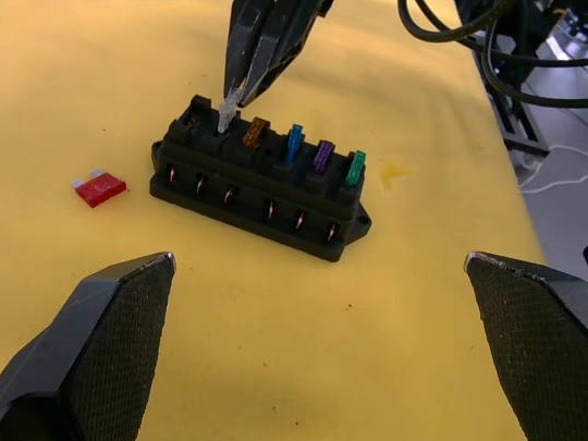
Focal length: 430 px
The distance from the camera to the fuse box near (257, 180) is 18.8 cm.
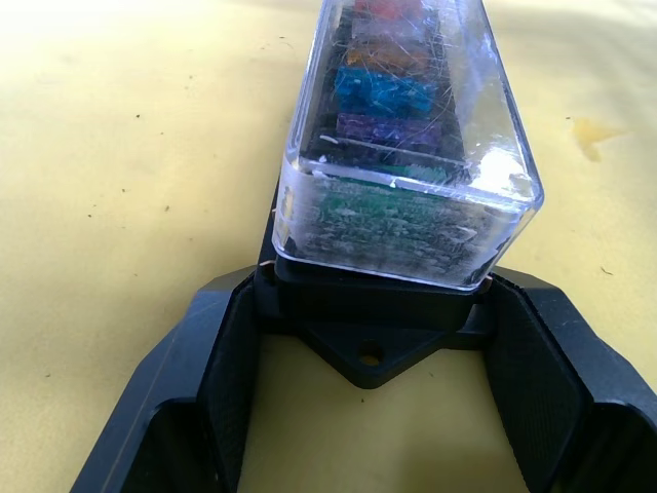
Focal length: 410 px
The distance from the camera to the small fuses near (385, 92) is 7.7 cm.
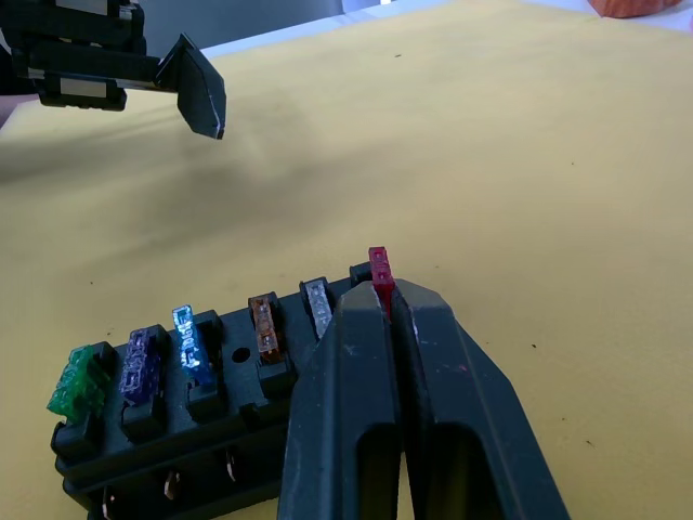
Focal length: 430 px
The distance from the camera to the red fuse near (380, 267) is 12.0 cm.
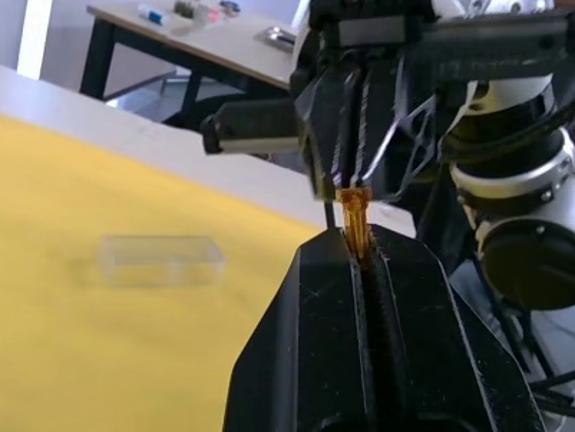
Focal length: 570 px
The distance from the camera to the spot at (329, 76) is 14.3 cm.
